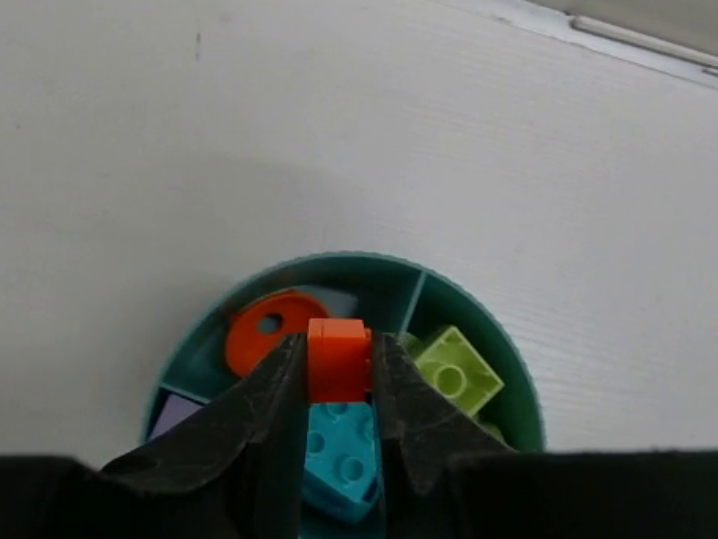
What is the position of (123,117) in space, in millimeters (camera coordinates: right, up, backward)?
(-119, 77, -312)

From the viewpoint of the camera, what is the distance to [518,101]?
0.362m

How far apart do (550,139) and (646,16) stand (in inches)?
4.69

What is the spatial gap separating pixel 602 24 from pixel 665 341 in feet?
0.661

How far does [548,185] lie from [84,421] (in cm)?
27.7

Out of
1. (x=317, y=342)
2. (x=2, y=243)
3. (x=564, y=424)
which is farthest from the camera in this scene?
(x=564, y=424)

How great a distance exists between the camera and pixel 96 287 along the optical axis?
0.974 ft

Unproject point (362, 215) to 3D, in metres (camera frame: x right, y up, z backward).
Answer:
(0.002, 0.029, -0.331)

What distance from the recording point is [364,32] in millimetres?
347

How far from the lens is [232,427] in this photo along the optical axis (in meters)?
0.087

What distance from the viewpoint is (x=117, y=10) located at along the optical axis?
1.048ft

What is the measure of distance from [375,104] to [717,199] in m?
0.224

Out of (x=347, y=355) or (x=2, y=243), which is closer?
(x=347, y=355)

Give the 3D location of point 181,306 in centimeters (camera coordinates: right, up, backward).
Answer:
(-8.7, -1.8, -30.4)

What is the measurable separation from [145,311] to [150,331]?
0.40 inches

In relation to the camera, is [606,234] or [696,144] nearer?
[606,234]

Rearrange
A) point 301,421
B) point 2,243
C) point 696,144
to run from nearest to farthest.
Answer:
1. point 301,421
2. point 2,243
3. point 696,144

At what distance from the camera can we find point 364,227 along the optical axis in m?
0.330

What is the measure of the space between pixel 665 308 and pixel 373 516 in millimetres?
233

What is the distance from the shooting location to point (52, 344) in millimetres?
289

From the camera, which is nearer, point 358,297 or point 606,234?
point 358,297

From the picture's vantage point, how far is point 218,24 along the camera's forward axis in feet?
1.083

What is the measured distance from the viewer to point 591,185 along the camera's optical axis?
1.194ft
